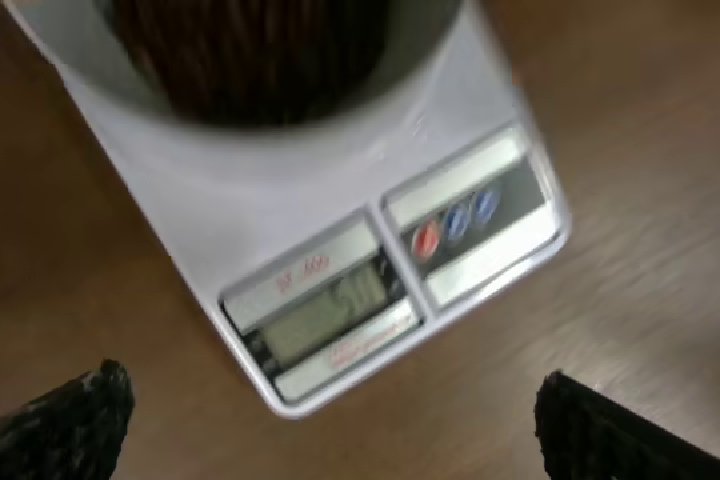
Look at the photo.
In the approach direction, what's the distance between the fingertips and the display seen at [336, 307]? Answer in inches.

2.9 inches

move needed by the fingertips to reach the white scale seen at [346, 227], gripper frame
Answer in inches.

right: 0.1 inches, up: 0.1 inches, forward: 3.3 inches

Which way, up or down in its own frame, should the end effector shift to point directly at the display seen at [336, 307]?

down

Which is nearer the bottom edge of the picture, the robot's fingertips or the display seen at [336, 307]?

the robot's fingertips

